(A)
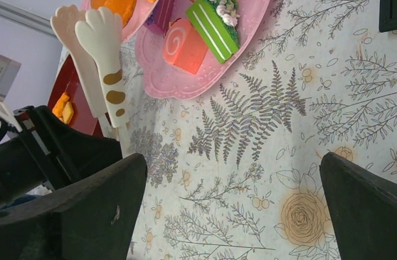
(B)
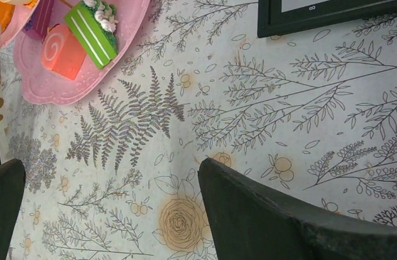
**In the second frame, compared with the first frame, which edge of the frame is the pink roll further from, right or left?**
right

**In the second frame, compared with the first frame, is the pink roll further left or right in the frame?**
left

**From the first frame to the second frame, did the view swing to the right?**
yes

